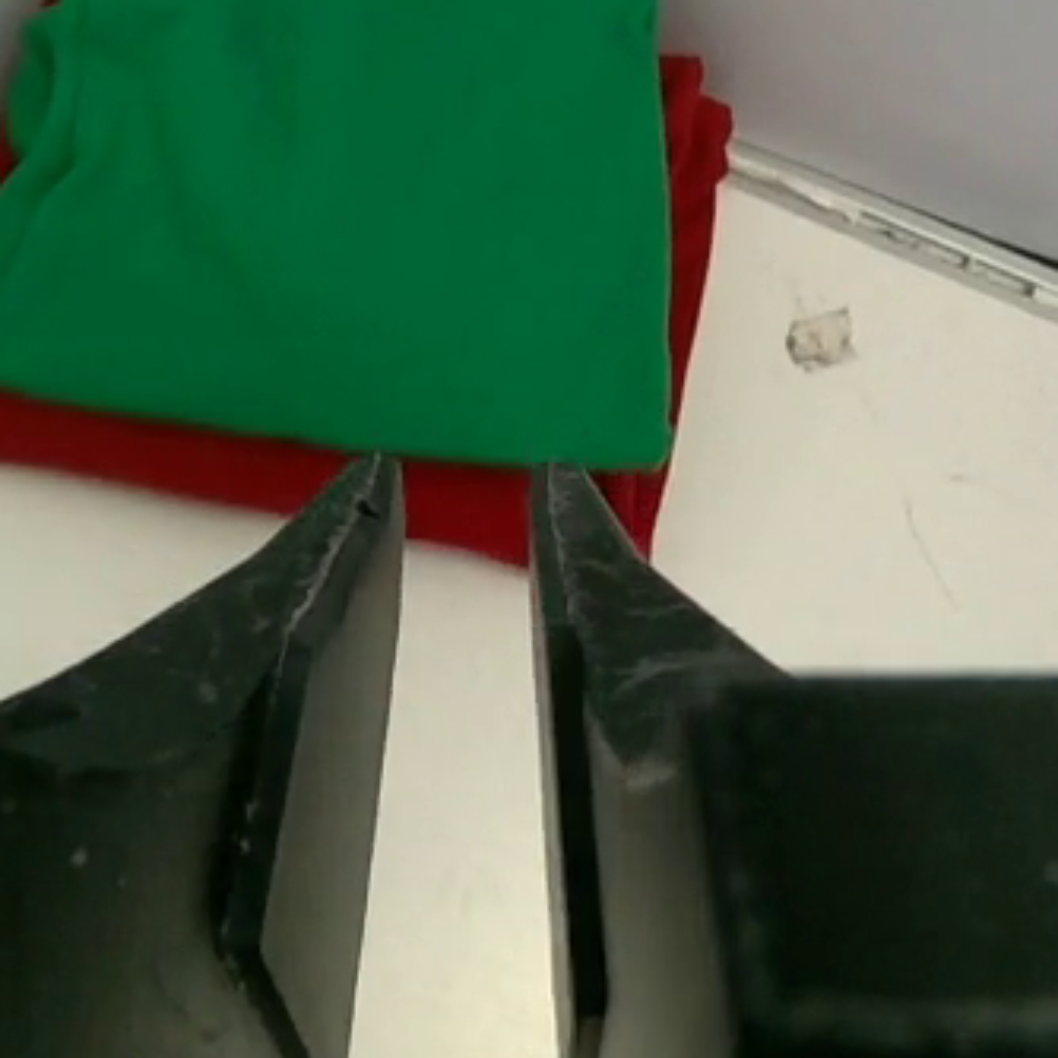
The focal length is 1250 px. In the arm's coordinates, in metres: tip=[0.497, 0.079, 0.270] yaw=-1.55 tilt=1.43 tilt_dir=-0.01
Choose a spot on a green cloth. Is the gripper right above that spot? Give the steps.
Green cloth: pixel (331, 201)
Where the gripper would land: (348, 840)
Gap right in the image: about -0.022 m
Gap up in the image: about 0.182 m
Image right, in the arm's axes = (cos(yaw), sin(yaw)) = (cos(-1.55), sin(-1.55)) = (0.021, -1.000)
Image up, in the arm's axes = (-sin(yaw), cos(yaw)) = (1.000, 0.021)
Move = gap right * image right + gap up * image up = -0.022 * (0.021, -1.000) + 0.182 * (1.000, 0.021) = (0.182, 0.026) m
Goal = tip + move = (0.497, 0.079) + (0.182, 0.026) = (0.679, 0.105) m
Length of the move = sqrt(0.182^2 + 0.026^2) = 0.184 m
Lined up (within 0.02 m)? 0.184 >= 0.02, so no
